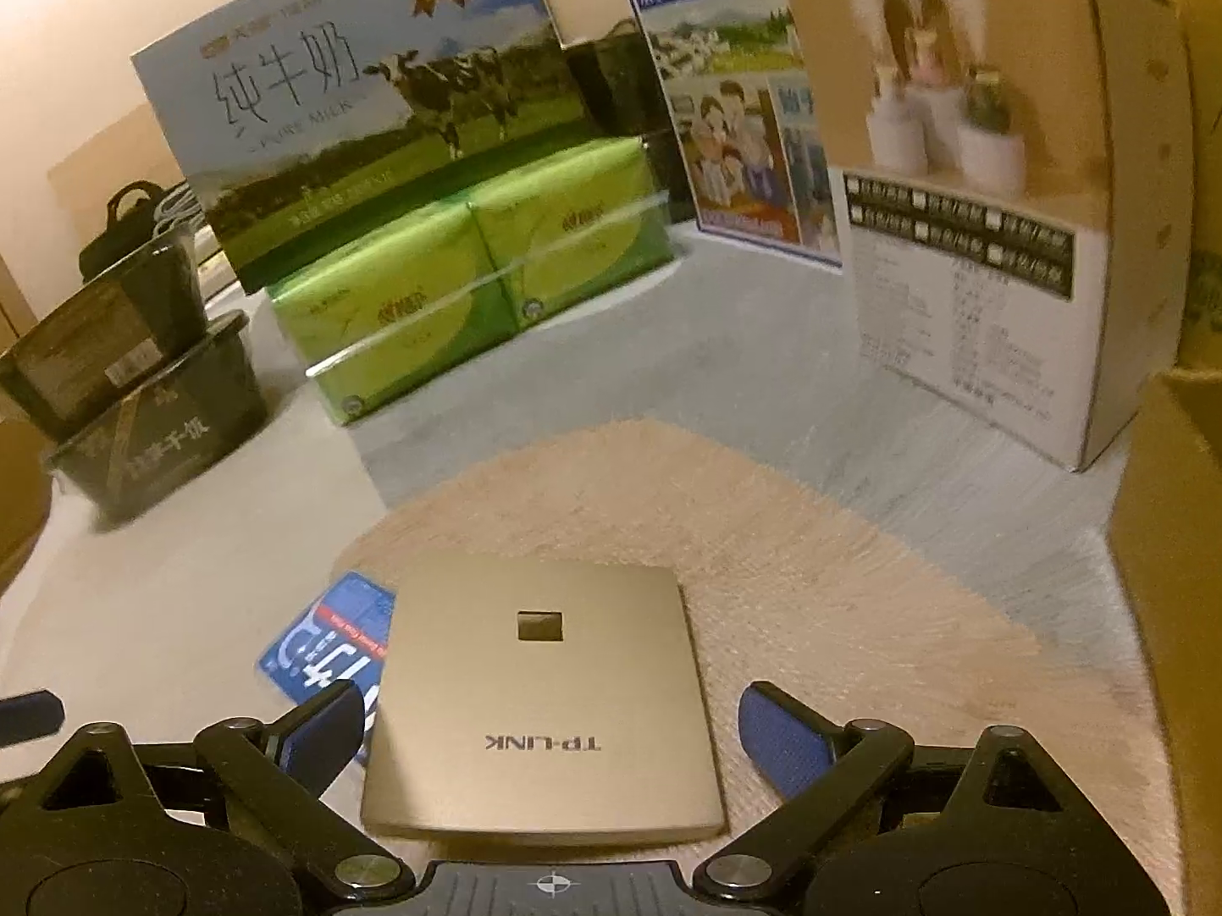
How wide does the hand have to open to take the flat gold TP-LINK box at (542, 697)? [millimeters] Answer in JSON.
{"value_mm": 86}
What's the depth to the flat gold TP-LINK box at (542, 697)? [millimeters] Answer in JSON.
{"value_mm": 160}
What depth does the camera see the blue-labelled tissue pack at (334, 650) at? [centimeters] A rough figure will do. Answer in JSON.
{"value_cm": 19}
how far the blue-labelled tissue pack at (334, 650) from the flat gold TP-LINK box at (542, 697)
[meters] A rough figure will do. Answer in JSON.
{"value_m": 0.07}
